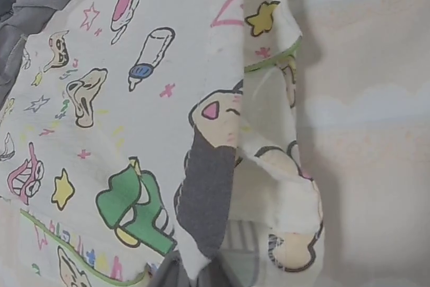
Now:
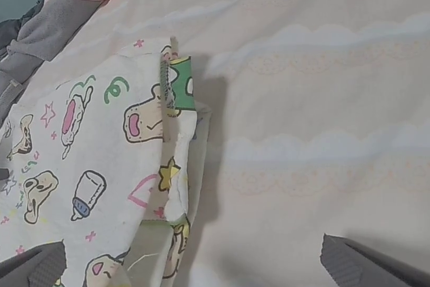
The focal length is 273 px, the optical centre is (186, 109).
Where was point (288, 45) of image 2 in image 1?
out of view
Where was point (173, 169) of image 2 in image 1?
[270, 6]
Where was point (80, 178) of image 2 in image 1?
[143, 43]
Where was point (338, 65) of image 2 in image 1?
out of view
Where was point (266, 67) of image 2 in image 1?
out of view
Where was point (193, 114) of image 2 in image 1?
out of view
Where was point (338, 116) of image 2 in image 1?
out of view
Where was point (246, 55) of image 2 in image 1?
out of view
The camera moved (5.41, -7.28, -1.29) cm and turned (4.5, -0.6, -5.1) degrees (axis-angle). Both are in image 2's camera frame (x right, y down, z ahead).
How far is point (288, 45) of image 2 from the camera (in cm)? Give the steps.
In image 1: out of view, so can't triangulate
Estimated depth ≈ 17.8 cm
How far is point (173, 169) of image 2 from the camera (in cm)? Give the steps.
In image 1: (270, 6)
Lens distortion: too large to triangulate
Estimated depth ≈ 15.0 cm
